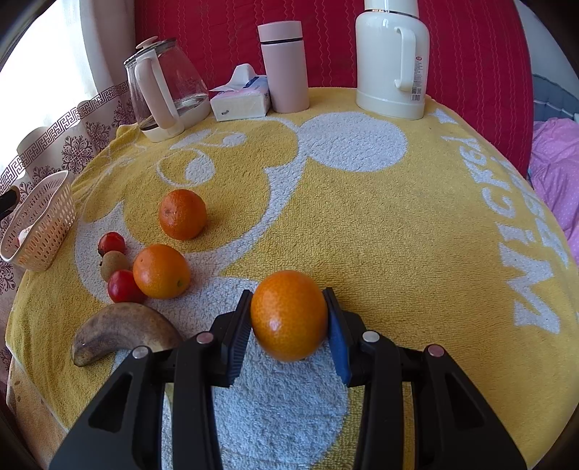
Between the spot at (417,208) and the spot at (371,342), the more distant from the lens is the spot at (417,208).
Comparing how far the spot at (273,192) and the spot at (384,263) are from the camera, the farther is the spot at (273,192).
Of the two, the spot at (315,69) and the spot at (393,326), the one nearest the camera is the spot at (393,326).
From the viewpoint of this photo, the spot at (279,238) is 15.7 centimeters away.
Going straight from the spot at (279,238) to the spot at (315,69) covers 69.6 centimeters.
